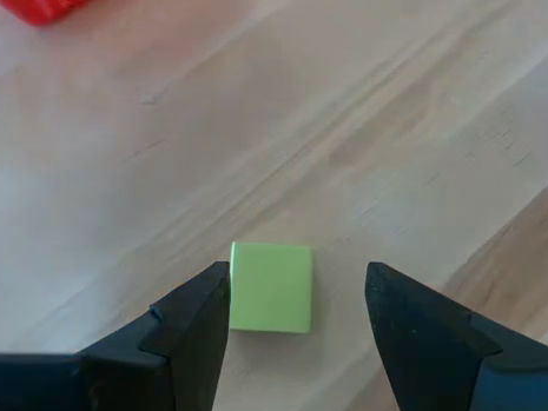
Operator here: in the gripper camera, should I jog up or down to aim at the light green cube at (270, 286)? Down
Is the light green cube at (270, 286) beyond where the jaws end up after a 19 mm advance along their pointing direction? Yep
to reach the light green cube at (270, 286) do the jaws go right? Nope
